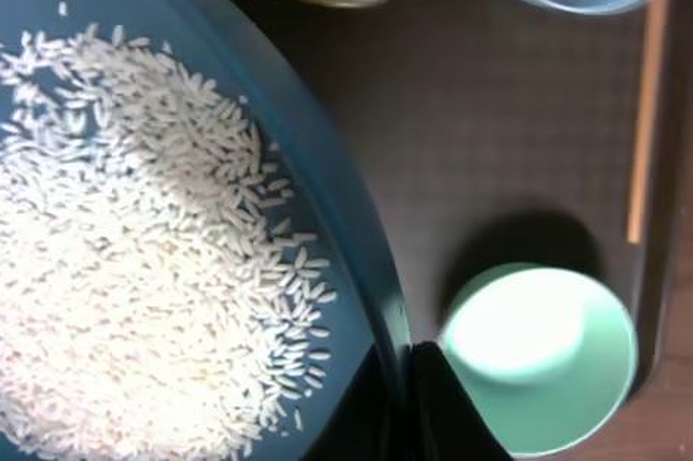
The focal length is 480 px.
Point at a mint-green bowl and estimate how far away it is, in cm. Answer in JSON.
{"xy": [537, 336], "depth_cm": 31.9}
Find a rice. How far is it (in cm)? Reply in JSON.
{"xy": [115, 323], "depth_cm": 13.0}
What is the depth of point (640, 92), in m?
0.297
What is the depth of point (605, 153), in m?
0.303
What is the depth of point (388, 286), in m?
0.077
